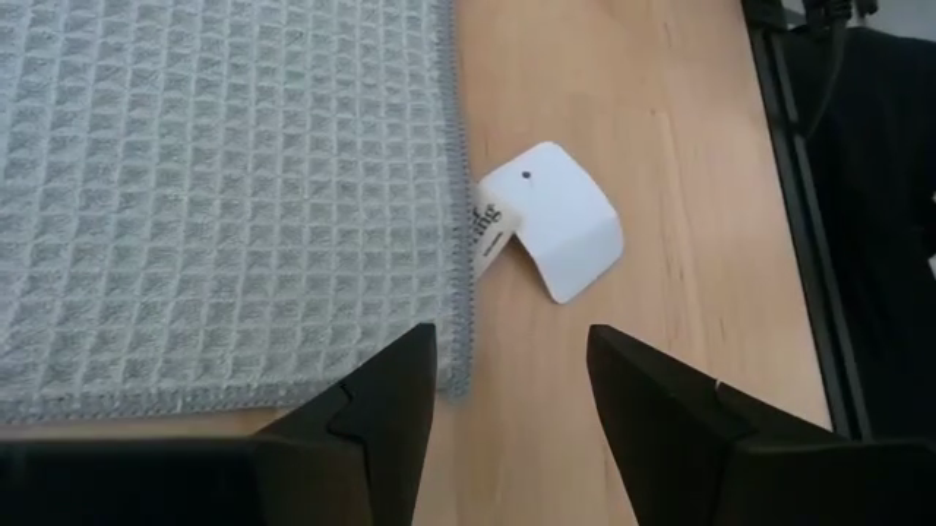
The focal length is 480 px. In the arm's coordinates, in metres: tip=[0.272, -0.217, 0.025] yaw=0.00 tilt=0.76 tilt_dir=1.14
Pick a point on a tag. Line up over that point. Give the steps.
Tag: pixel (556, 219)
Spot straight below the gripper: (479, 361)
Error right in the picture ≈ 0.023 m
Error up in the picture ≈ 0.043 m
Picture right, in the arm's axes = (cos(yaw), sin(yaw)) = (cos(0.00), sin(0.00)) = (1.000, 0.000)
Picture up, in the arm's axes = (-sin(yaw), cos(yaw)) = (0.000, 1.000)
Move = error right × picture right + error up × picture up = 0.023 × (1.000, 0.000) + 0.043 × (0.000, 1.000) = (0.023, 0.043) m
Target = tip + move = (0.272, -0.217) + (0.023, 0.043) = (0.295, -0.174) m
Distance to move = √(0.023² + 0.043²) = 0.049 m
Already lined up (within 0.02 m)? 0.049 ≥ 0.02, so no
